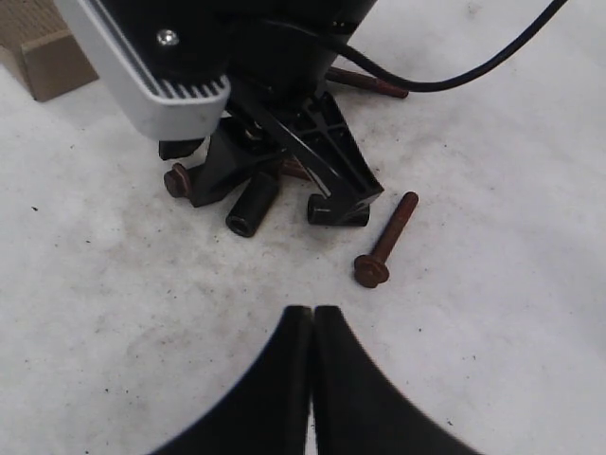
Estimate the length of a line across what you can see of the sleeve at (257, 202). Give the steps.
Real span: about 1.7 cm
Opposite edges: (242, 193), (269, 209)
Span in the image = sqrt((269 - 242)^2 + (209 - 193)^2) = 31 px
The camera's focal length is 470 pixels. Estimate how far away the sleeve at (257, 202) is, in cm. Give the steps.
Depth = focal length * real span / span in the image = 470 * 1.7 / 31 = 25.8 cm
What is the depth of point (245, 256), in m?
0.254
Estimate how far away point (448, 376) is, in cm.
24.3
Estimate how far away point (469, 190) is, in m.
0.314
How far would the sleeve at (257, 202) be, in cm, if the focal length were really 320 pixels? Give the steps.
Depth = focal length * real span / span in the image = 320 * 1.7 / 31 = 17.5 cm
